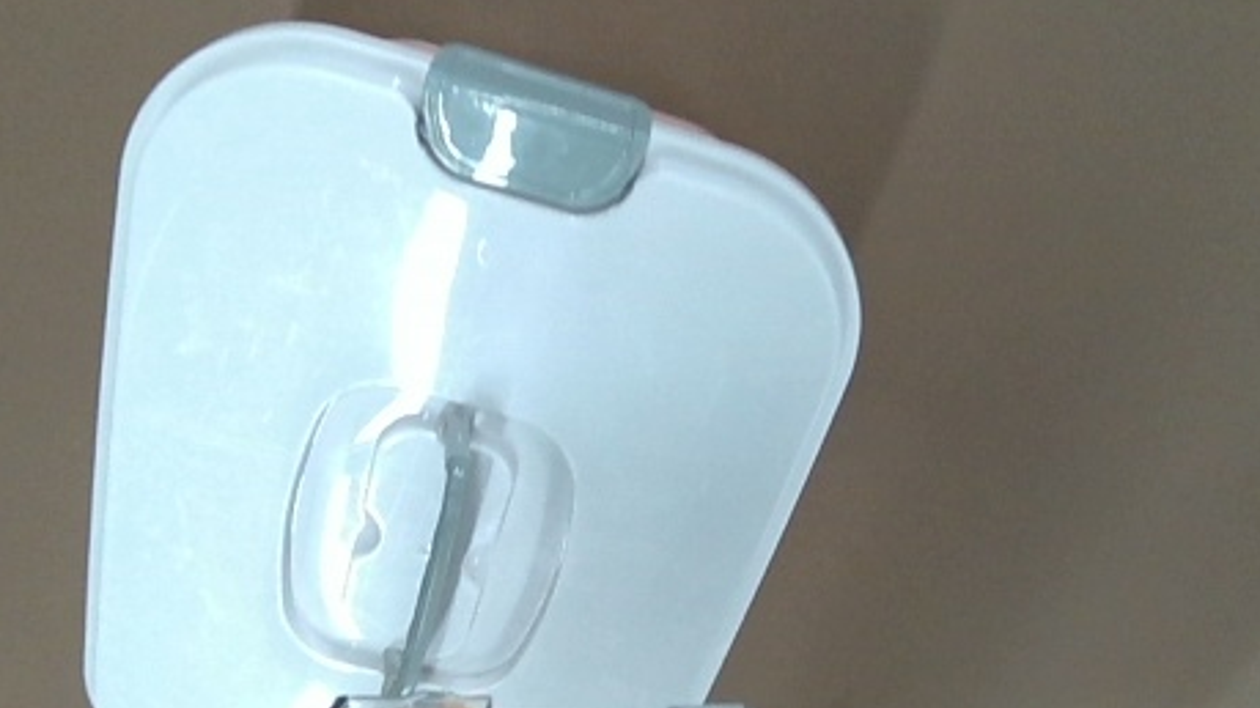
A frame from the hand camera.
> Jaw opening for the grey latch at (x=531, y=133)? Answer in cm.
3.7 centimeters
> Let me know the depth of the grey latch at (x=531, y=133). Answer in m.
0.305 meters
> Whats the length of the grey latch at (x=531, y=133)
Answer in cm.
6.5 centimeters
